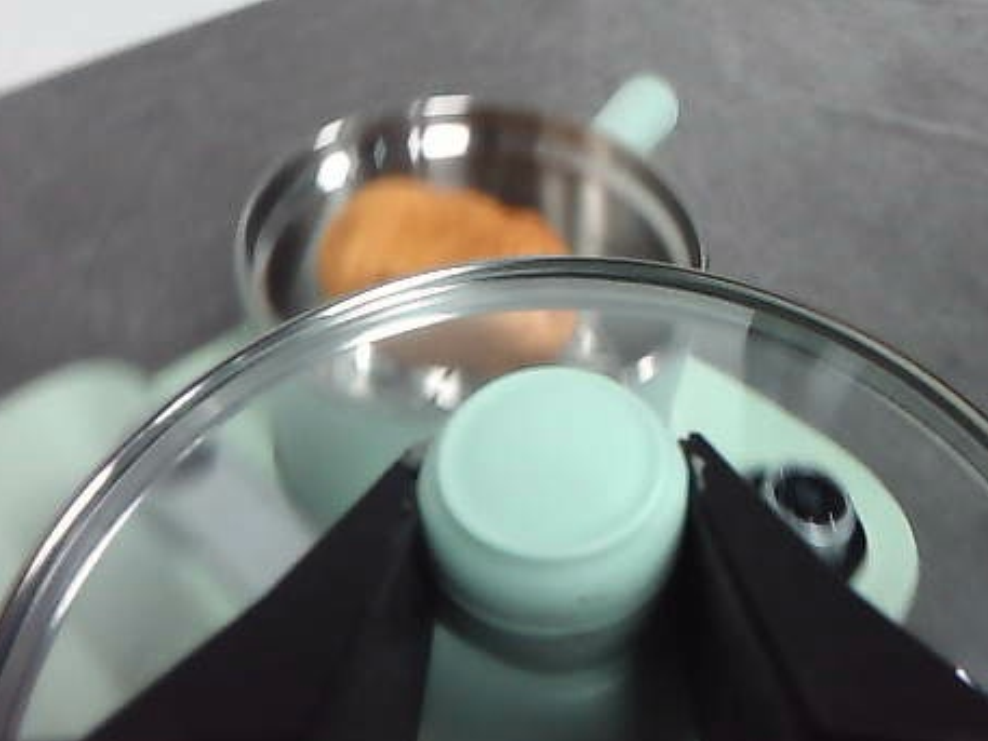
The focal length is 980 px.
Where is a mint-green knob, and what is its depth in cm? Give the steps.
Pixel: (554, 476)
Edge pixels: (523, 642), (578, 369)
Apparent span = sqrt((578 - 523)**2 + (642 - 369)**2) = 278 px
Real span ~ 3.1 cm
Depth = focal length * real span / apparent span = 980 * 3.1 / 278 = 10.9 cm
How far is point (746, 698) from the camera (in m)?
0.081
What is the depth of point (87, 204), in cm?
53.6
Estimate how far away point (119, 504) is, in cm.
16.0
